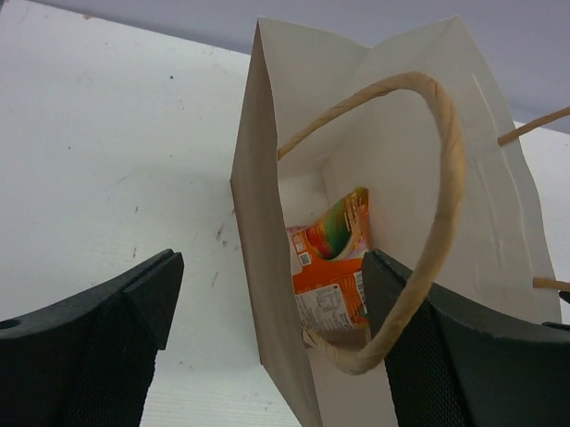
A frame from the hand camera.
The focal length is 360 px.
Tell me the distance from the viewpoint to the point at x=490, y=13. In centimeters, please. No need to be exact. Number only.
35
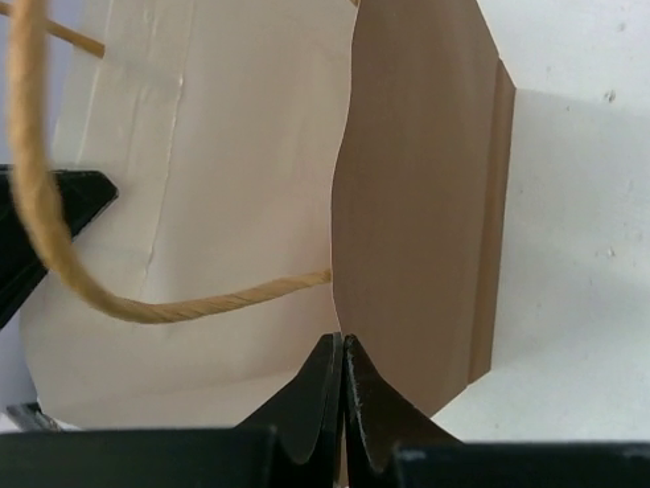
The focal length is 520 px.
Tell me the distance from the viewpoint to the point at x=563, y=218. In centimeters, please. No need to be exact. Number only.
35
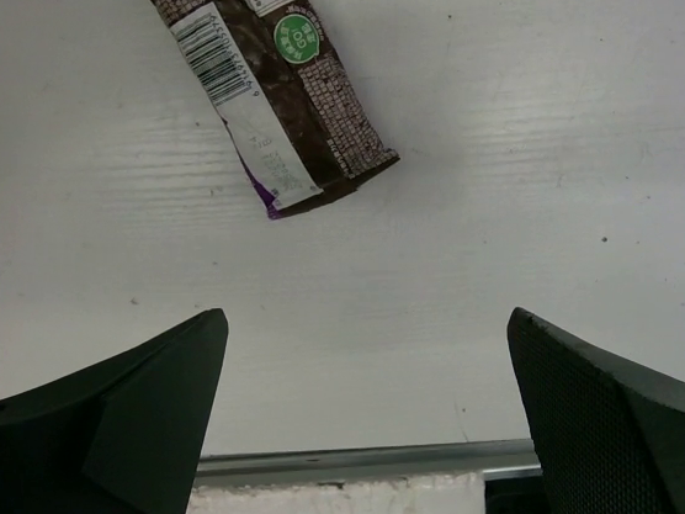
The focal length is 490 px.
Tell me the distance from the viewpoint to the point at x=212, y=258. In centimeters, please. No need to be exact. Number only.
23
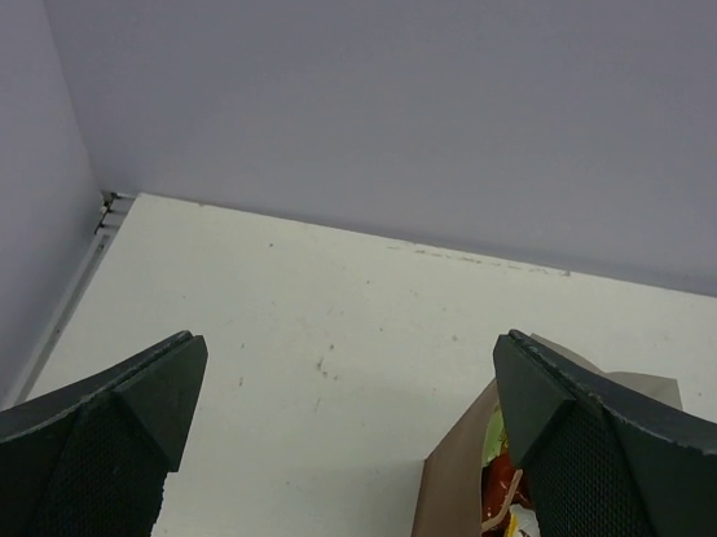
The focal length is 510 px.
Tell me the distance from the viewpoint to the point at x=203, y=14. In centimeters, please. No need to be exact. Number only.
54
